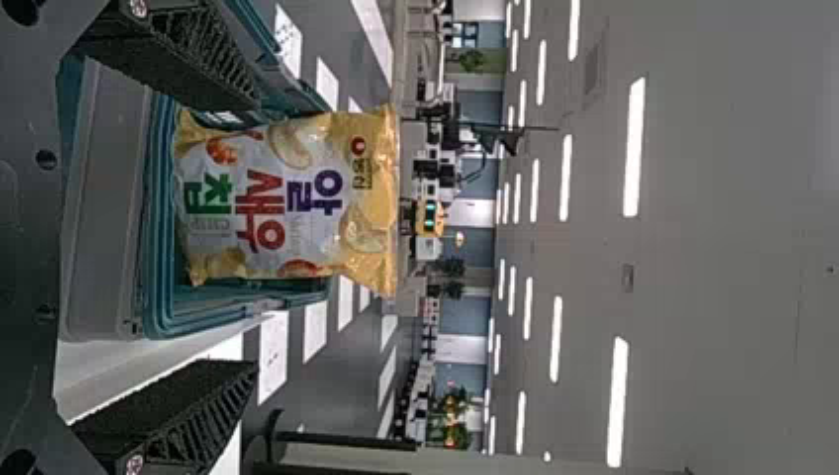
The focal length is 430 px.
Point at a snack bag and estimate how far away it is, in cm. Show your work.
Location: (287, 187)
Edges: (284, 121), (284, 276)
Apparent size = 276 - 121 = 155 px
Actual size ≈ 15.0 cm
Depth = focal length * actual size / apparent size = 430 * 15.0 / 155 = 41.6 cm
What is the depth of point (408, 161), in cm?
819.9
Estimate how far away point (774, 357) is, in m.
2.159
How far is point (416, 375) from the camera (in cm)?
1186.7
